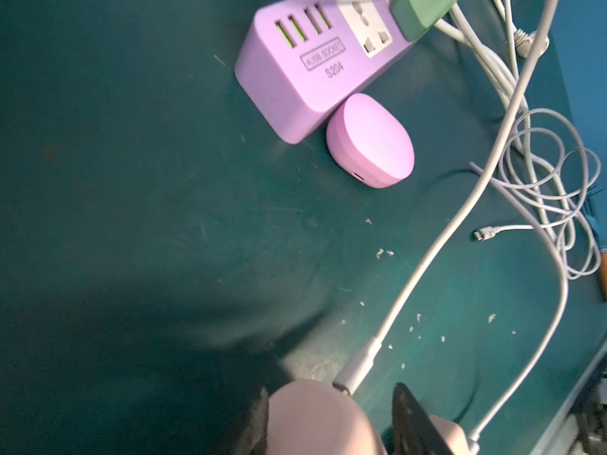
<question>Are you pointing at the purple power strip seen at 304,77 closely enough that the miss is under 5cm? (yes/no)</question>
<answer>No</answer>
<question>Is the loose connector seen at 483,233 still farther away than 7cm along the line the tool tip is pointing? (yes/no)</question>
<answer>Yes</answer>
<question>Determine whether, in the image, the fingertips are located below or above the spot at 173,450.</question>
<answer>Above</answer>
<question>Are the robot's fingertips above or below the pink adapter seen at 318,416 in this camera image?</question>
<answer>Above</answer>
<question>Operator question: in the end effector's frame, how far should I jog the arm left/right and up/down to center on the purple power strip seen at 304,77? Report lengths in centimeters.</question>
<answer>1.2cm left / 9.7cm up</answer>
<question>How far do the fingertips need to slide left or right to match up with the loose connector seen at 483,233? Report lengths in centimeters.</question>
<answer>14.4cm right</answer>
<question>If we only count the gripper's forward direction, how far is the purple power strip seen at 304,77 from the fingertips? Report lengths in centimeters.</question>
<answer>~7.8cm</answer>
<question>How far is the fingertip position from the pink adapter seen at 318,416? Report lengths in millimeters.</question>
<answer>~10mm</answer>
